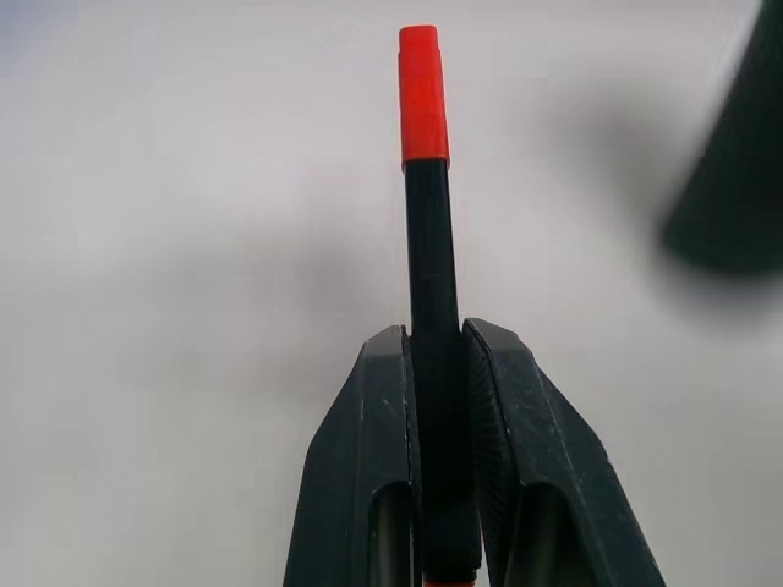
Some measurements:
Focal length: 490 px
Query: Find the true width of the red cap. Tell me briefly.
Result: Around 1.1 cm, I'd say.
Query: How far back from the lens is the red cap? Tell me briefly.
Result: About 11.2 cm from the camera.
